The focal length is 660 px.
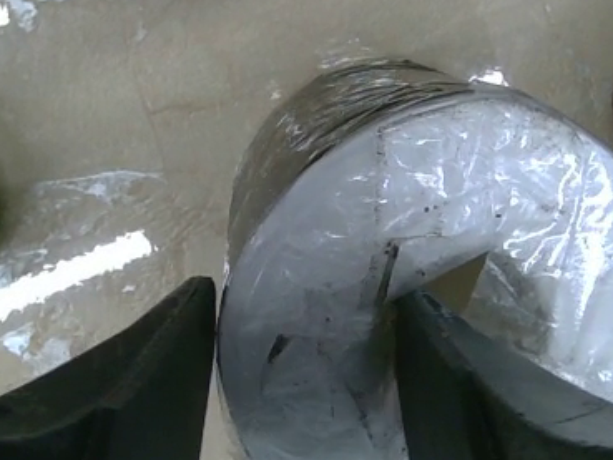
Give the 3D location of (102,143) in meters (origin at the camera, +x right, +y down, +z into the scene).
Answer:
(-0.069, -0.029, 0.219)

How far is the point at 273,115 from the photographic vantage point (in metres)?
0.217

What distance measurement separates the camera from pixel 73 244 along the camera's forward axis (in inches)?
9.05

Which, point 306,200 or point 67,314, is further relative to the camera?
point 67,314

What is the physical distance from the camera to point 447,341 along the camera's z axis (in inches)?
4.05

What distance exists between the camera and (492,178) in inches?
4.99

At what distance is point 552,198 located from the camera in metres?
0.129

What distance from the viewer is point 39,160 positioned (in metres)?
0.219

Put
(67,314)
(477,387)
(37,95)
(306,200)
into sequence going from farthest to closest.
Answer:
(67,314) → (37,95) → (306,200) → (477,387)

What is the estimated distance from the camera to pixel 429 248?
13.0cm

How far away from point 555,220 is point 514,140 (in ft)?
0.063

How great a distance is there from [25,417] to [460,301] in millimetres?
85

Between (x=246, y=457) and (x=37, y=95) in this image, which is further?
(x=37, y=95)

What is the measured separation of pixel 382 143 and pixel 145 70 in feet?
0.385

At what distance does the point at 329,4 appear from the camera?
8.25 inches

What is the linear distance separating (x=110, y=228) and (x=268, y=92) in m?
0.073

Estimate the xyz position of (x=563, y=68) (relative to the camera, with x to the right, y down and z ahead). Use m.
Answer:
(0.088, -0.055, 0.222)

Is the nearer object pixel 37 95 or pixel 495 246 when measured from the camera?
pixel 495 246

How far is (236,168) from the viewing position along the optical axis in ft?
0.739

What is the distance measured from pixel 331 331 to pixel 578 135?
0.062 metres

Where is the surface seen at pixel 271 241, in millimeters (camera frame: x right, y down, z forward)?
(-7, 2, 127)

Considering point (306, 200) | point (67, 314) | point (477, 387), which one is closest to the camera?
point (477, 387)

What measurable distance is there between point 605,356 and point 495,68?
11.4 centimetres
